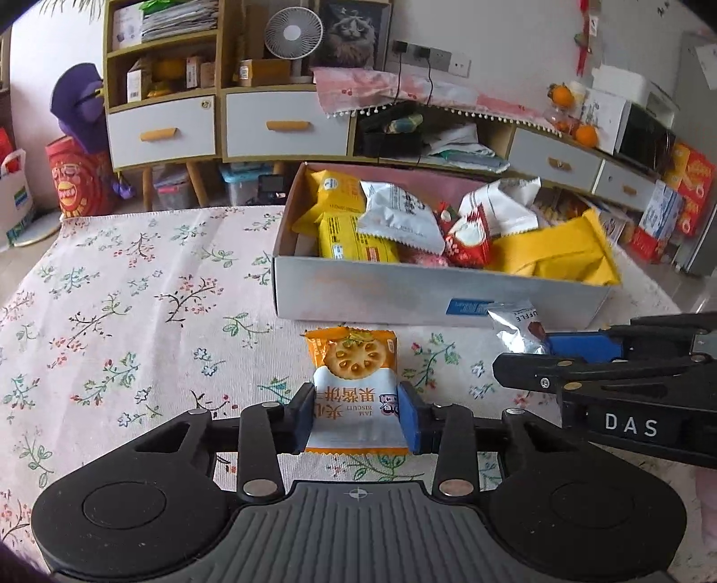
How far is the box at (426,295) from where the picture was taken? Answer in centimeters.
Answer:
Estimated at 20.3 cm.
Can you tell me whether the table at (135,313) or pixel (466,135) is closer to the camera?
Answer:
I'd say the table at (135,313).
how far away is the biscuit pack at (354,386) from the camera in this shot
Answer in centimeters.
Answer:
Somewhere near 14.8 cm.
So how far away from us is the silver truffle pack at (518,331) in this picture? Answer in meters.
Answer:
0.175 m.
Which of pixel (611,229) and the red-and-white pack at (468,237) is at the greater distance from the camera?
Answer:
Pixel (611,229) sits farther back.
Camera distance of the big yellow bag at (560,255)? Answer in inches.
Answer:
Close to 8.2 in.
